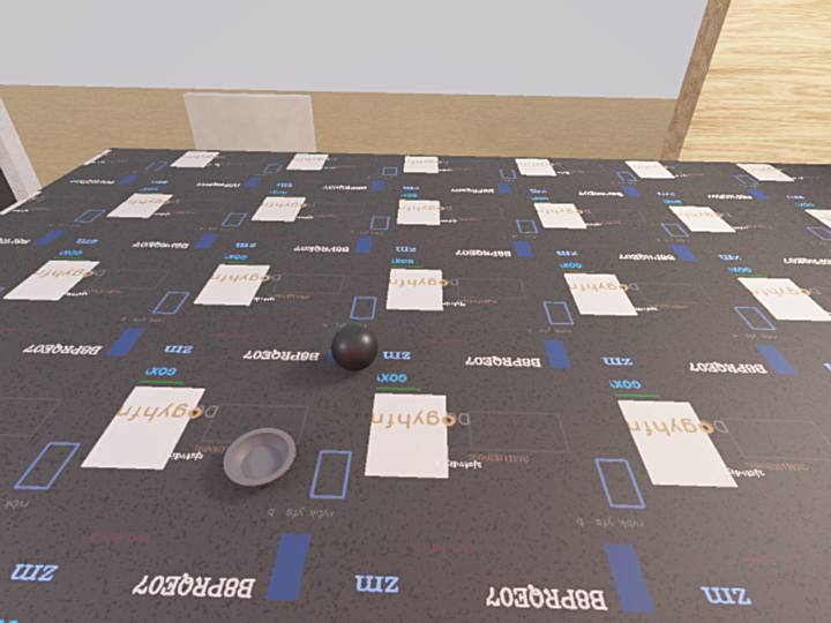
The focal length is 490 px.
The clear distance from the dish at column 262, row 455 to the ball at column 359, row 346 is 8.0 cm.
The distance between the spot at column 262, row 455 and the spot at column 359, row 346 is 11.7 cm.
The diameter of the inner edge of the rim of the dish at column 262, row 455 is 4.2 cm.
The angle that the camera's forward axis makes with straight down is 54°.
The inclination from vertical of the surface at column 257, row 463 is 90°.
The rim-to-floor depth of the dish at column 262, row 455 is 0.9 cm.
